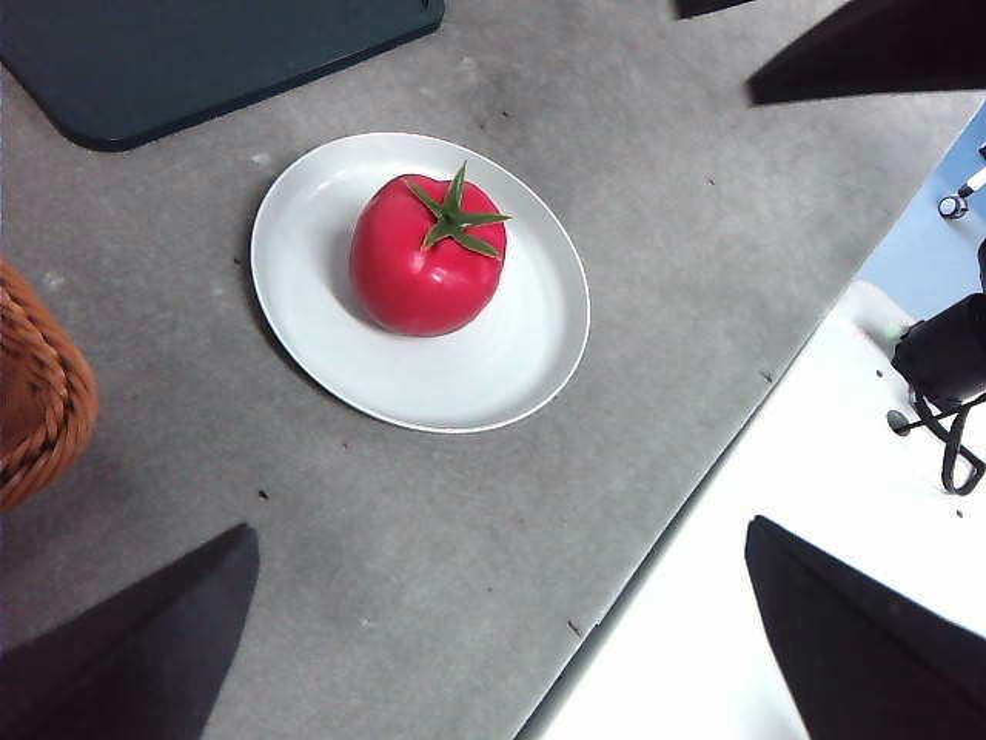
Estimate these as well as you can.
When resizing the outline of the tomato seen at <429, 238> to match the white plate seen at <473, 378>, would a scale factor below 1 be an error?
yes
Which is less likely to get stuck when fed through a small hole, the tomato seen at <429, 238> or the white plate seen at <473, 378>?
the tomato
